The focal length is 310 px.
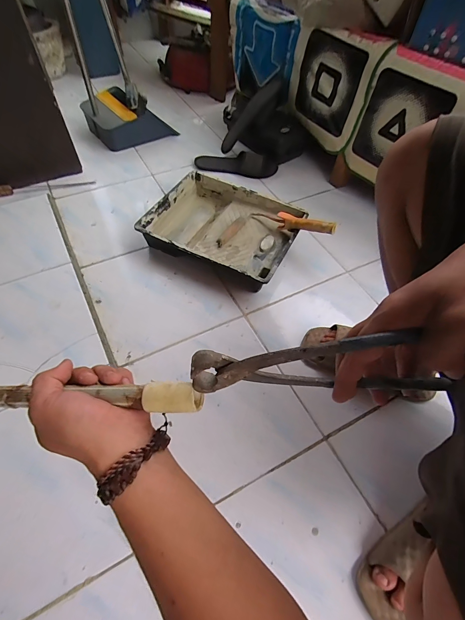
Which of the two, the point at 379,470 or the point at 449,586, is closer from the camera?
the point at 449,586

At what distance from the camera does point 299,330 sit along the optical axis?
68.9 cm

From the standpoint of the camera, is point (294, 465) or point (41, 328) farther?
point (41, 328)

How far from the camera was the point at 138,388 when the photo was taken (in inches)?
9.56

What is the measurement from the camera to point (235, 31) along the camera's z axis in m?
1.043

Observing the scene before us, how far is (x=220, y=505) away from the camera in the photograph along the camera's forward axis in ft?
1.566

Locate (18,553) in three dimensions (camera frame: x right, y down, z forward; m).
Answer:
(-0.293, 0.333, 0.405)

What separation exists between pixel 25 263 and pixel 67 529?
58.3 centimetres

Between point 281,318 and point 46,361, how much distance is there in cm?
48.7

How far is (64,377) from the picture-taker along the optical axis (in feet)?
0.835

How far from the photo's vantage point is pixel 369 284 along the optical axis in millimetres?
762

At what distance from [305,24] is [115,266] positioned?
0.801 metres

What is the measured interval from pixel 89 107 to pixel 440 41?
101.9 cm

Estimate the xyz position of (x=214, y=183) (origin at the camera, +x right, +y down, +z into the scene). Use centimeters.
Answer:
(-5.1, -35.0, 87.8)

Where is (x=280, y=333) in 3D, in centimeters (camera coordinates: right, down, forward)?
(10.7, 5.4, 68.4)

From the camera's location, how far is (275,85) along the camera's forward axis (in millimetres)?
1007

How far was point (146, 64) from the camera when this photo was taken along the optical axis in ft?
5.005

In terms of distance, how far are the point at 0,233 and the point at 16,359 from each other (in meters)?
0.403

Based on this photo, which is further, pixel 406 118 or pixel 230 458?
pixel 406 118

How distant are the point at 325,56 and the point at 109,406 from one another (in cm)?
99.7

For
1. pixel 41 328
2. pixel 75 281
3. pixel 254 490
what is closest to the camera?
pixel 254 490

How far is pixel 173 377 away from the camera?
599 mm

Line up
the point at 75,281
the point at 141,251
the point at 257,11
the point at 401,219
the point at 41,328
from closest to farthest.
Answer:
the point at 401,219
the point at 41,328
the point at 75,281
the point at 141,251
the point at 257,11
